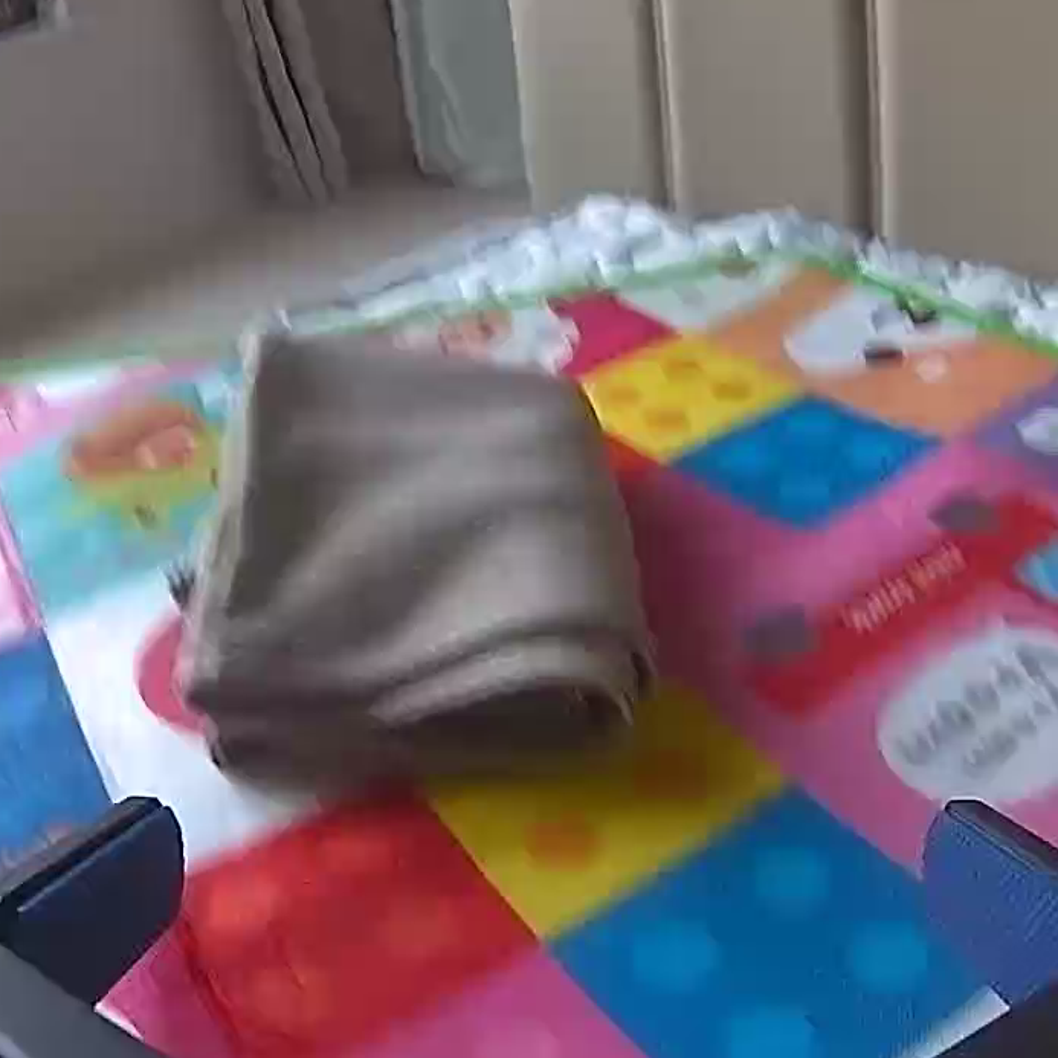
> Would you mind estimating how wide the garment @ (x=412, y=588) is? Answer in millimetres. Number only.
153
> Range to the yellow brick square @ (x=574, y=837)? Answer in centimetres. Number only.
34.4
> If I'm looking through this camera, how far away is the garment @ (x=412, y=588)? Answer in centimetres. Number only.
38.5
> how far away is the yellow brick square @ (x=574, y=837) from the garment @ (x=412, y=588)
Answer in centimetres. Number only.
10.2
